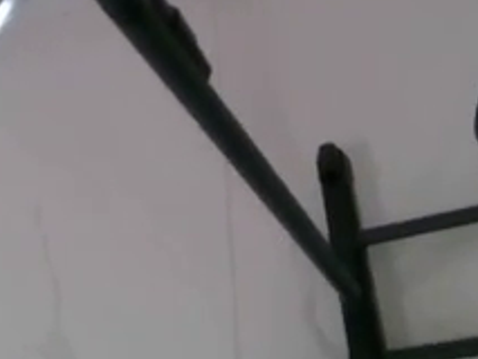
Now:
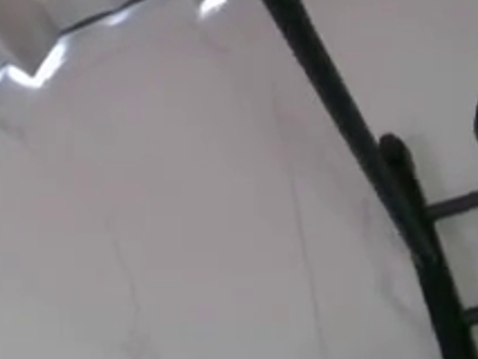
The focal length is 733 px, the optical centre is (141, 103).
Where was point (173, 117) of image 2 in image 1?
[114, 97]
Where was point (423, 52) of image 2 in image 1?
[379, 50]
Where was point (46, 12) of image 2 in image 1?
out of view
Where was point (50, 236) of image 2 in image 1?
out of view
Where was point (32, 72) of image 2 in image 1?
out of view
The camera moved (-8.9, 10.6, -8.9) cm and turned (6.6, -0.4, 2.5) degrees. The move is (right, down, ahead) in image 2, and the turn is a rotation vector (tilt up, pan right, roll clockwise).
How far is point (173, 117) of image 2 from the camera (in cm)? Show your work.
Match in image 1: (114, 97)
Lens distortion: small
Corrected for the turn = (114, 97) rotated by (-6.6, 0.4, -2.5) degrees = (121, 183)
Disparity in y = 183 - 117 = 66 px
Pixels from centre = 183 - 103 = 80 px
Depth = (focal length * move down - pixels from centre * move ahead) / disparity = (733 * 10.6 - 80 * (-8.9)) / 66 = (7769.8 - (-712)) / 66 = 8481.8 / 66 = 128.5 cm
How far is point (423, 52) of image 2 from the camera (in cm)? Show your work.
Match in image 1: (379, 50)
Lens distortion: small
Corrected for the turn = (379, 50) rotated by (-6.6, 0.4, -2.5) degrees = (383, 124)
Disparity in y = 124 - 52 = 72 px
Pixels from centre = 124 - 103 = 21 px
Depth = (focal length * move down - pixels from centre * move ahead) / disparity = (733 * 10.6 - 21 * (-8.9)) / 72 = (7769.8 - (-186.9)) / 72 = 7956.7 / 72 = 110.5 cm
